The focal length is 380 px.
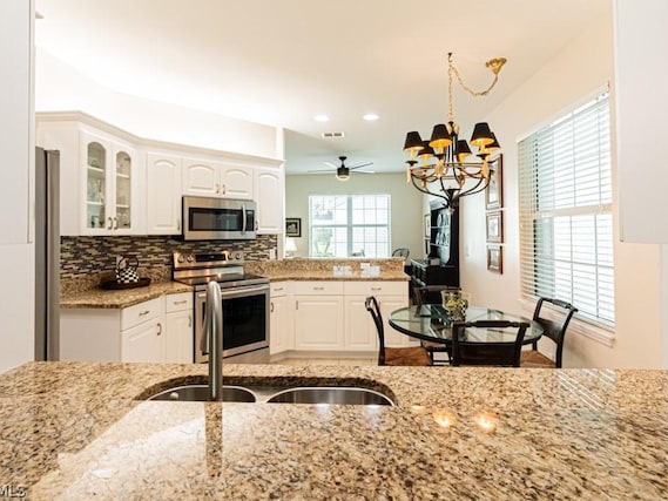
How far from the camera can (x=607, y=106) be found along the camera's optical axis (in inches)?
88.9

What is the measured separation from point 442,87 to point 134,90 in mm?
2807

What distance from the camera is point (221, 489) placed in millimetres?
584

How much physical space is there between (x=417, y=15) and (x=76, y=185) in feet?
8.27

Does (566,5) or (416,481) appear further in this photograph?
(566,5)

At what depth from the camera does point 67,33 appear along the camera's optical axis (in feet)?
8.01

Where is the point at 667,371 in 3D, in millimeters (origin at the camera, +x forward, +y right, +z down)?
(1170, 975, 354)

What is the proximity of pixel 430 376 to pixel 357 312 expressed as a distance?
3.10 metres

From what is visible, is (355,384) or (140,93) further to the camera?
(140,93)

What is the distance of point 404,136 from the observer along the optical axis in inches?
209

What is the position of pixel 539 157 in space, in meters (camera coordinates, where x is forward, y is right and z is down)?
(3.16, 1.64, -0.74)

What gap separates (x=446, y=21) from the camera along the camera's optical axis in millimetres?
2381

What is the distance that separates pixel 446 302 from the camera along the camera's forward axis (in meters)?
2.75

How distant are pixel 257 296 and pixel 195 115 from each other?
6.70ft

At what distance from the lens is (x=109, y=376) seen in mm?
1077

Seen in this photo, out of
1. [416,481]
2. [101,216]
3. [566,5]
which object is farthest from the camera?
[101,216]

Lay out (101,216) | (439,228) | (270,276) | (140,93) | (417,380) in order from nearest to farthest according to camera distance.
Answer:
1. (417,380)
2. (101,216)
3. (140,93)
4. (270,276)
5. (439,228)

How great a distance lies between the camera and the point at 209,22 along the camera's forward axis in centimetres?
236

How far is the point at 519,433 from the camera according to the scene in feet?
2.52

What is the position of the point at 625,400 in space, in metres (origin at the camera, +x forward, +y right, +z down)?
(0.94, 0.68, 0.35)

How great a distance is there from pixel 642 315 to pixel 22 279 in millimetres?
2776

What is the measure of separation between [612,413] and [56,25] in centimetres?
329

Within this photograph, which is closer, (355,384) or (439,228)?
(355,384)
